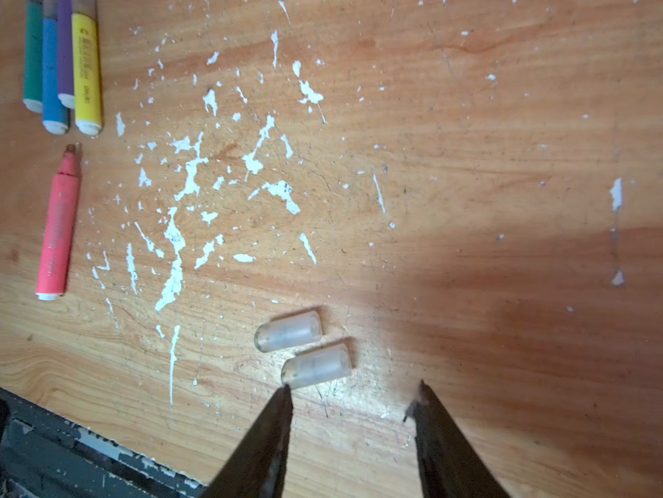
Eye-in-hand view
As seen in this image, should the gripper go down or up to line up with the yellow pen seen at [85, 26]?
up
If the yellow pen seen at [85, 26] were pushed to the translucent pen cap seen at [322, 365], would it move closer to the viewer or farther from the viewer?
closer
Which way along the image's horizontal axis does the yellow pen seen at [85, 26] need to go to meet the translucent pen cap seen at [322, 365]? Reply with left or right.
right
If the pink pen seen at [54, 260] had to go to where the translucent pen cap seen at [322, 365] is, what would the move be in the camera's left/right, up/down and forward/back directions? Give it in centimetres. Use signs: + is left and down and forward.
[-23, 5, -9]
